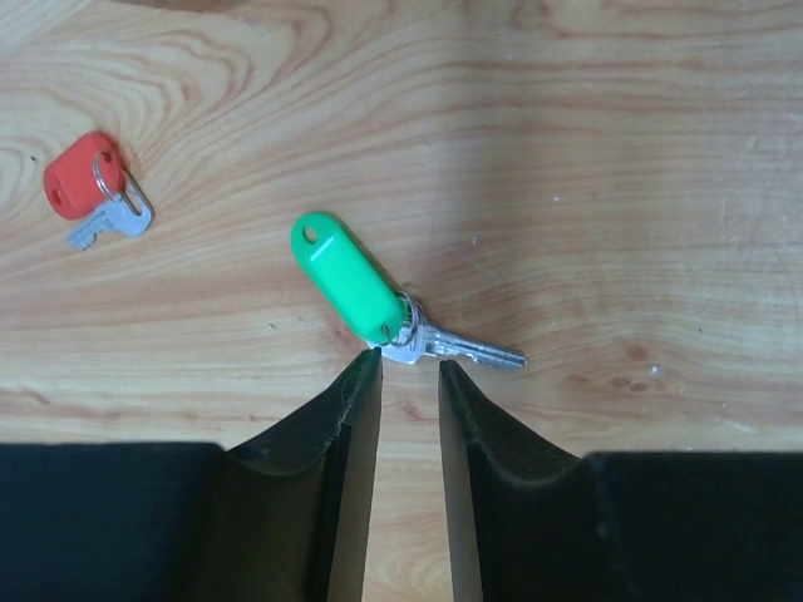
Operator: How far are the pincers' tips from the green-tagged key at (330, 257)?
Robot: The straight-line distance between the gripper tips and the green-tagged key at (330, 257) is 4.2 cm.
Operator: Lateral offset, tool tip to the red-tagged key at (73, 191)?
Robot: Lining my fingers up with the red-tagged key at (73, 191) takes a sideways move of 13.1 cm to the left.
Operator: The red-tagged key at (73, 191): how far in front of the fingers, along the direction the hand points?
Robot: In the gripper's forward direction, the gap from the tips to the red-tagged key at (73, 191) measures 7.0 cm.
